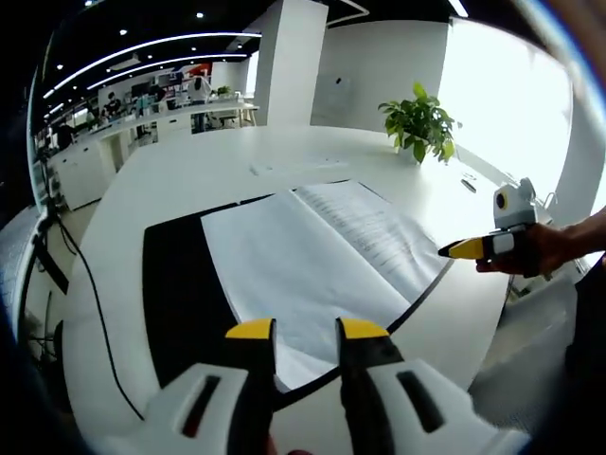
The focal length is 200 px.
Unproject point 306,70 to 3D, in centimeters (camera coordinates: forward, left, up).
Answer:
(223.2, -0.7, 225.7)

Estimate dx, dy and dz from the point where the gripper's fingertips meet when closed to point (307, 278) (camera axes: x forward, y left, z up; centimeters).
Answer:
(12.6, 0.2, -0.4)

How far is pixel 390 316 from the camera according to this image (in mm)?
206

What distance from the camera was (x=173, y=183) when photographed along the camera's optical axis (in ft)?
1.306

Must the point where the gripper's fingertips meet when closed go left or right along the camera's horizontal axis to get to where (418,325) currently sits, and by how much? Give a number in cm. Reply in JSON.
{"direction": "right", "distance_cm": 13.7}

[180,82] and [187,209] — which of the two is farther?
[180,82]

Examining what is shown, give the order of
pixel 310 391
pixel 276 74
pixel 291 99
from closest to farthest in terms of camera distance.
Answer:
pixel 310 391 → pixel 276 74 → pixel 291 99

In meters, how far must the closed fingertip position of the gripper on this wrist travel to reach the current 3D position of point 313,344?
0.085

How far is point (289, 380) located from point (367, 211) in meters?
0.316

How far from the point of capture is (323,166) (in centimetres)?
55.8

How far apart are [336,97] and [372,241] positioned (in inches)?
132.62

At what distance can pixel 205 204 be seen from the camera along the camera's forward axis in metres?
0.344

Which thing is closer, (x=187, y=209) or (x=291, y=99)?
(x=187, y=209)

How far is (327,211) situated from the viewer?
0.352m

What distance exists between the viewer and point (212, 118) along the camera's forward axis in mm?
3446

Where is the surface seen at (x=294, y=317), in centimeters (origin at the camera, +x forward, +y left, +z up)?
(20.0, 1.2, -9.7)

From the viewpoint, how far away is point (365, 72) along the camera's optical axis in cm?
226.2

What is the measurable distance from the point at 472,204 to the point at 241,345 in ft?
2.720

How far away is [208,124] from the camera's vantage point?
3589 millimetres

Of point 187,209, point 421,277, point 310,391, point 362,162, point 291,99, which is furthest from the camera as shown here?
point 291,99

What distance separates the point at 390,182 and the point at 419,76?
247.7 centimetres

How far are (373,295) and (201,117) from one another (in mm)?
4573

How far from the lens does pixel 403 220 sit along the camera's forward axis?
1.201ft

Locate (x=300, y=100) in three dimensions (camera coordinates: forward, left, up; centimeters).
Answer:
(253.6, 7.6, 186.9)

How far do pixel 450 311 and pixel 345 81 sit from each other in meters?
3.444

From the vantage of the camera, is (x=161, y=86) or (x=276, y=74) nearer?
(x=276, y=74)

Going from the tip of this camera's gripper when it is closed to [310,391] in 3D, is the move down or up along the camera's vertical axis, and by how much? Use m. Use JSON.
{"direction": "down", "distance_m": 0.094}
